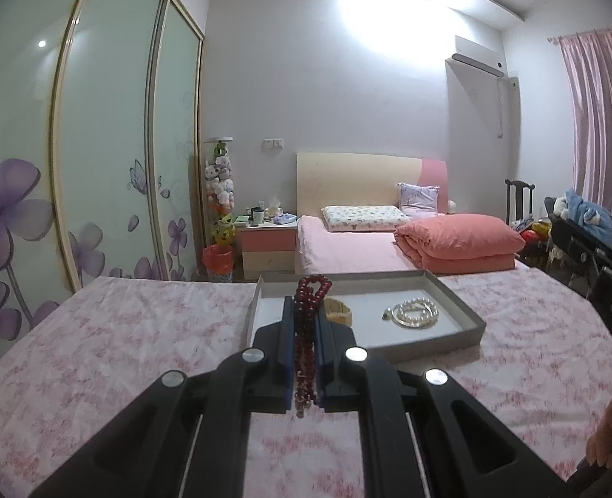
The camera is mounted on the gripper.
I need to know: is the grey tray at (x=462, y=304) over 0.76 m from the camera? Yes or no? no
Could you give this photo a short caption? A gripper holds up a string of dark red beads in front of a tray in a bedroom.
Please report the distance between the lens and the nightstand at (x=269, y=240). I'd estimate 2.08 m.
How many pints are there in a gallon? Eight pints
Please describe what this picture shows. A black gripper holds dark red beads over a surface with a pink and white patterned cover, where a tray holds a few items, with a bed, a nightstand and a flower-decorated wardrobe behind.
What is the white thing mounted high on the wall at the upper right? It is a wall-mounted air conditioner.
